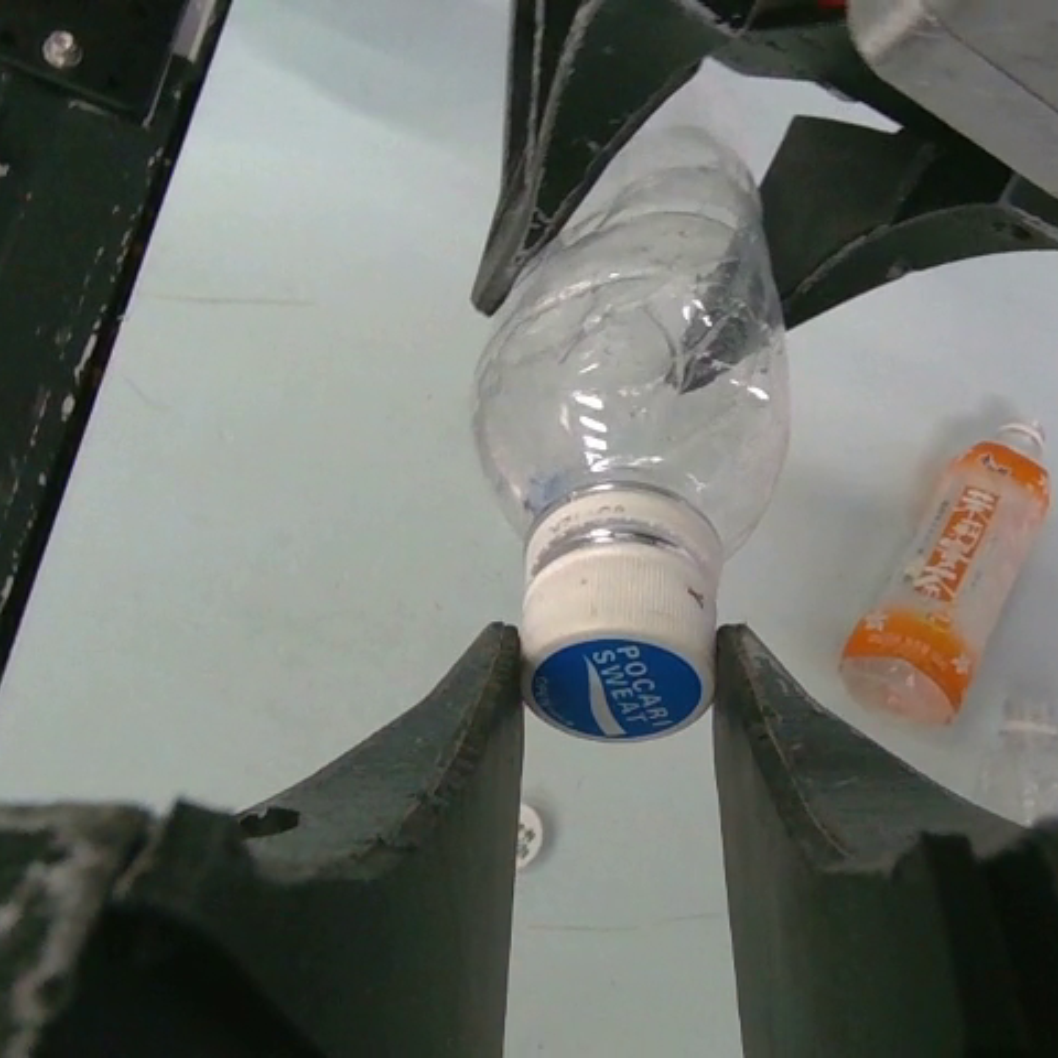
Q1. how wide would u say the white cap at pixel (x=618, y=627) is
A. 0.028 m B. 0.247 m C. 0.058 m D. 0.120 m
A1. A. 0.028 m

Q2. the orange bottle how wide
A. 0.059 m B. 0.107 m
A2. A. 0.059 m

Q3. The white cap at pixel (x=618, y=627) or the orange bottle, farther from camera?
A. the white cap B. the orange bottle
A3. B. the orange bottle

